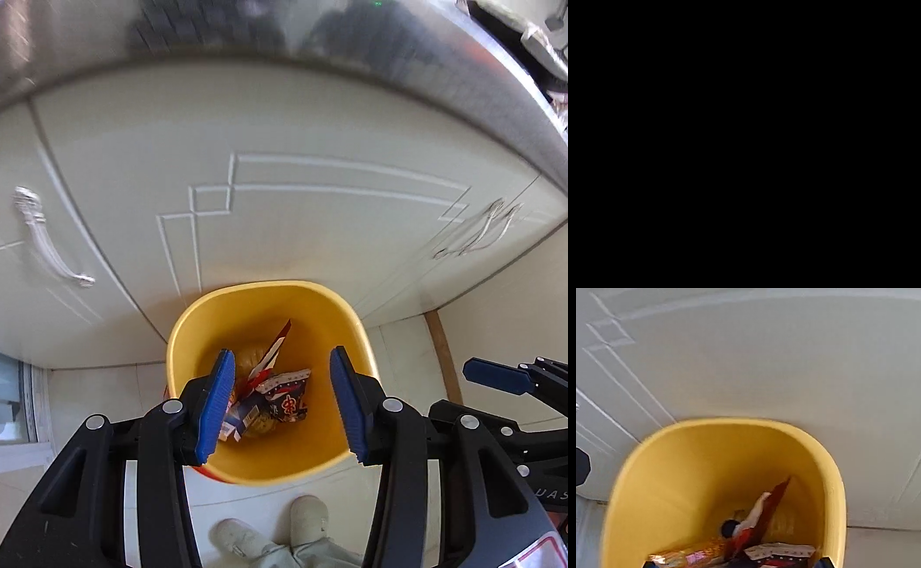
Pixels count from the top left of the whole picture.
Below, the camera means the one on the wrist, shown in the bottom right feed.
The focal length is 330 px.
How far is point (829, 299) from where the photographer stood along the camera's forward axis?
173 mm

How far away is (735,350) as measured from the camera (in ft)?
0.76

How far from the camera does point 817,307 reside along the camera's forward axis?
181 millimetres

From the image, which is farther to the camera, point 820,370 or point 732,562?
point 732,562

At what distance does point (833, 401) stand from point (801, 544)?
0.21 meters

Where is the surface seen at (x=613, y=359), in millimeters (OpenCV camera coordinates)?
(-112, -61, 258)

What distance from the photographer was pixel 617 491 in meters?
0.31

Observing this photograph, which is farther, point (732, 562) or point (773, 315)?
point (732, 562)

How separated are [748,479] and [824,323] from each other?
269 mm

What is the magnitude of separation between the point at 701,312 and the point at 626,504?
22.2 centimetres

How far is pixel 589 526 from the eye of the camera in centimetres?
89.2

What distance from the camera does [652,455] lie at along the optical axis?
34.2 cm

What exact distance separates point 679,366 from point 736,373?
46 mm

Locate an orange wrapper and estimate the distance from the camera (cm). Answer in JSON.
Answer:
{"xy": [687, 559], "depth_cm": 36.3}

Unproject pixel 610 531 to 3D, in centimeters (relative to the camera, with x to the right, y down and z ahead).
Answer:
(-13.7, 9.9, 29.4)

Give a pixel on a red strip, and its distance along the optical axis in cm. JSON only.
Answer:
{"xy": [768, 509], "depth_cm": 36.5}

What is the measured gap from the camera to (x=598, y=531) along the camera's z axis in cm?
87.5

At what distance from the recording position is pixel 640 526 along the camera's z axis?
345 mm

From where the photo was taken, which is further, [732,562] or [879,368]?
[732,562]
